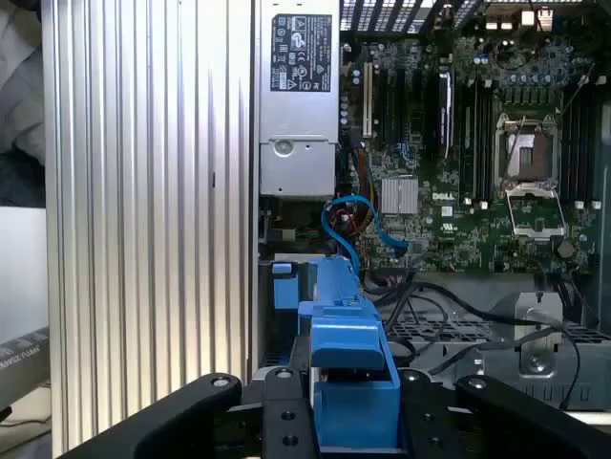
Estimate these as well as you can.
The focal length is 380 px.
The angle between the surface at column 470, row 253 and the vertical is 86 degrees.
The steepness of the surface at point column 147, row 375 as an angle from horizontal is 0 degrees.
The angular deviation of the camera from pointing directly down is 1 degree.
